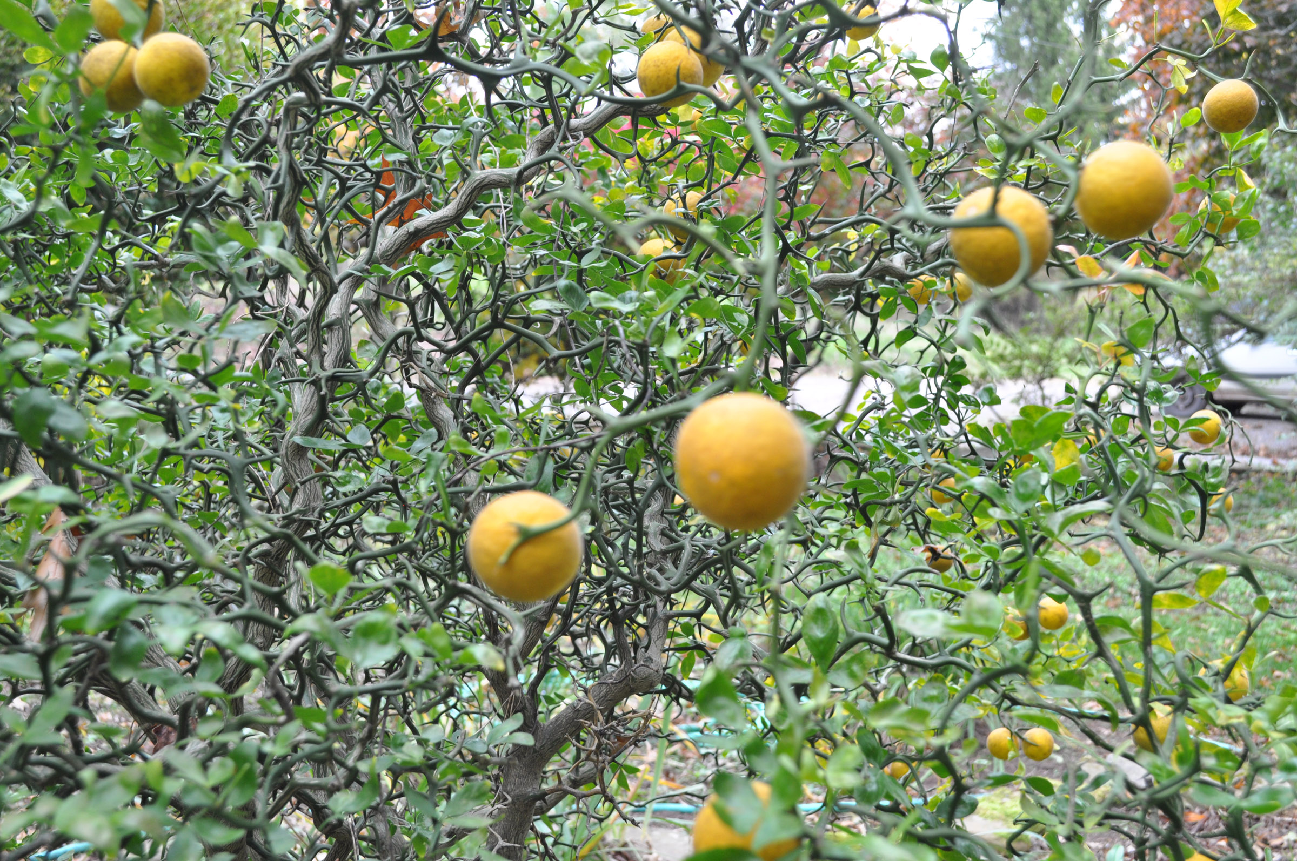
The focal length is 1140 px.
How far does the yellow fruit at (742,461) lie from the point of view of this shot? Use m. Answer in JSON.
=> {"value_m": 0.349}
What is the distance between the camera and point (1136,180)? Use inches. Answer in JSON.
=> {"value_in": 16.2}
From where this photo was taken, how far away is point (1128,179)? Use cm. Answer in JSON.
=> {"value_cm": 41.3}
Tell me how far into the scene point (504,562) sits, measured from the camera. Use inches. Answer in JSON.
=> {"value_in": 15.7}
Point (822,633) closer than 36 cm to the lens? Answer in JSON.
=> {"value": false}
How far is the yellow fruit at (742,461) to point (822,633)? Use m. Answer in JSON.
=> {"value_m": 0.144}
